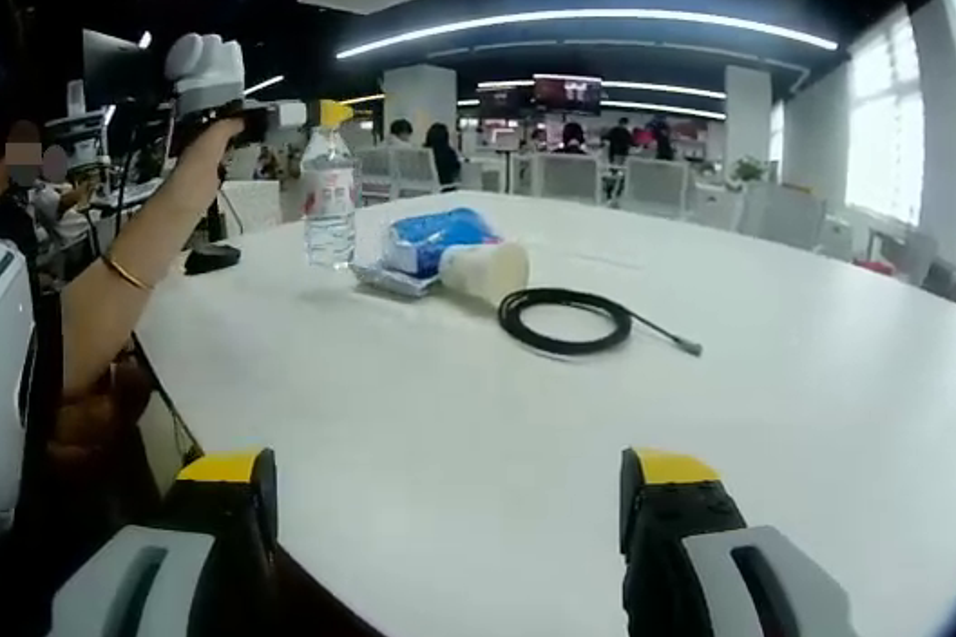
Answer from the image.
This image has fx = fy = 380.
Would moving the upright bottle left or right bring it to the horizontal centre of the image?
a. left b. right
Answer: b.
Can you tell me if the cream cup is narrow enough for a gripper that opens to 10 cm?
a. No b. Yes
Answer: b.
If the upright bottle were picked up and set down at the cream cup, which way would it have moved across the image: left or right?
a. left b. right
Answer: b.
